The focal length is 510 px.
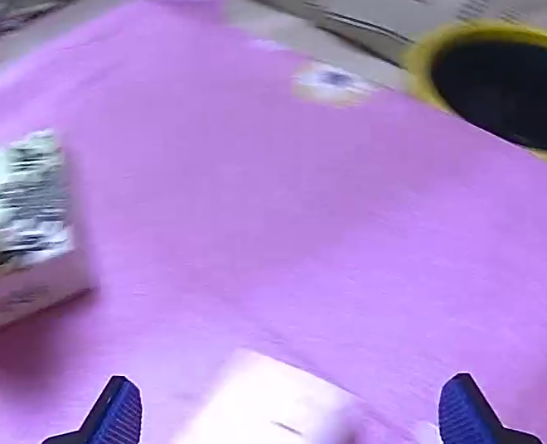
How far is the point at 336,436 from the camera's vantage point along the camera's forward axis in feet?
0.52

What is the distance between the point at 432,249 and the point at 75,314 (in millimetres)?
187

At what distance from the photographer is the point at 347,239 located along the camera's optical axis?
0.863 ft

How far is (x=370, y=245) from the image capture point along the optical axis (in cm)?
25.9

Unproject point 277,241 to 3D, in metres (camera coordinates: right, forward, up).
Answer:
(0.002, 0.266, -0.010)

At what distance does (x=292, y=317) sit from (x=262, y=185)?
0.09 metres

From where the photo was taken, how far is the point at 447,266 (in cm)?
24.6

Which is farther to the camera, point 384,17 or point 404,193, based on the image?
point 384,17

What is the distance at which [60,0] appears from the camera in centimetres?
207.7

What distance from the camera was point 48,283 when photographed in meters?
0.23

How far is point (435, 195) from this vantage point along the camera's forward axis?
27.9cm

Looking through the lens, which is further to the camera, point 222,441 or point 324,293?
point 324,293

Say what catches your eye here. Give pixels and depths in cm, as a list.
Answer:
- bin (454,45): 48.3 cm
- pink flowered tablecloth (288,227): 27.2 cm
- black-and-white printed carton (23,227): 24.3 cm

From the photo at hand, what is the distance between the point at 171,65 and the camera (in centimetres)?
39.0

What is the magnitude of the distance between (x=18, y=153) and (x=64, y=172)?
0.157 ft

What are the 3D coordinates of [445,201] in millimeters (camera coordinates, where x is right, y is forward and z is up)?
(96, 275, 12)

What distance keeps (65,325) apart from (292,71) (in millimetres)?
242
